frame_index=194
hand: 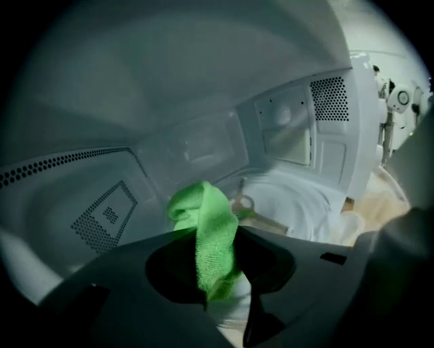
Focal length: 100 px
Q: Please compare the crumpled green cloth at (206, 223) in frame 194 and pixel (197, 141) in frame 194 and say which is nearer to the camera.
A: The crumpled green cloth at (206, 223) in frame 194
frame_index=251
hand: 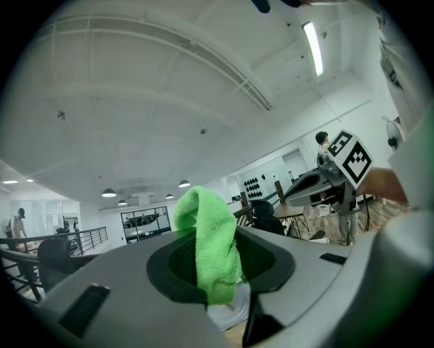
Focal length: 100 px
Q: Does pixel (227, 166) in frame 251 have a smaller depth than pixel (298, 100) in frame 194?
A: Nope
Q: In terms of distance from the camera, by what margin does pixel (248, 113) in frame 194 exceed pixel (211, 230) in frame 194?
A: Roughly 14.5 centimetres
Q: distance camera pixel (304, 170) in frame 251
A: Roughly 588.0 centimetres
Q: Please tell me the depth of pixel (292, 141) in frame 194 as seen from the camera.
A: Roughly 16.3 centimetres
